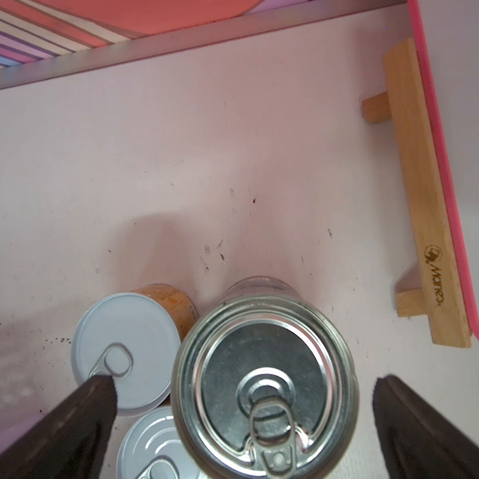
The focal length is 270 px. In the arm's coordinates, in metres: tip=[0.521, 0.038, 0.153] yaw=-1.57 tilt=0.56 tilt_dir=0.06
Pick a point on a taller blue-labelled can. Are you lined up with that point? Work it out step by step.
Taller blue-labelled can: pixel (264, 386)
Going straight down, the gripper lands at: (252, 360)
Error right in the image ≈ 0.006 m
Error up in the image ≈ -0.012 m
Image right, in the arm's axes = (cos(yaw), sin(yaw)) = (cos(-1.57), sin(-1.57)) = (0.001, -1.000)
Image up, in the arm's axes = (-sin(yaw), cos(yaw)) = (1.000, 0.001)
Move = error right · image right + error up · image up = 0.006 · (0.001, -1.000) + (-0.012) · (1.000, 0.001) = (-0.012, -0.006) m
Target = tip + move = (0.521, 0.038) + (-0.012, -0.006) = (0.509, 0.032) m
Length of the move = √((-0.012)² + (-0.006)²) = 0.013 m
Lined up (within 0.02 m)? 0.013 < 0.02, so yes
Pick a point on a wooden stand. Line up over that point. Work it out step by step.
Wooden stand: pixel (422, 207)
Going straight down, the gripper lands at: (252, 360)
Error right in the image ≈ 0.111 m
Error up in the image ≈ 0.079 m
Image right, in the arm's axes = (cos(yaw), sin(yaw)) = (cos(-1.57), sin(-1.57)) = (0.001, -1.000)
Image up, in the arm's axes = (-sin(yaw), cos(yaw)) = (1.000, 0.001)
Move = error right · image right + error up · image up = 0.111 · (0.001, -1.000) + 0.079 · (1.000, 0.001) = (0.079, -0.111) m
Target = tip + move = (0.521, 0.038) + (0.079, -0.111) = (0.600, -0.073) m
Length of the move = √(0.079² + (-0.111)²) = 0.136 m
Lined up before the move (within 0.02 m)? 0.136 ≥ 0.02, so no
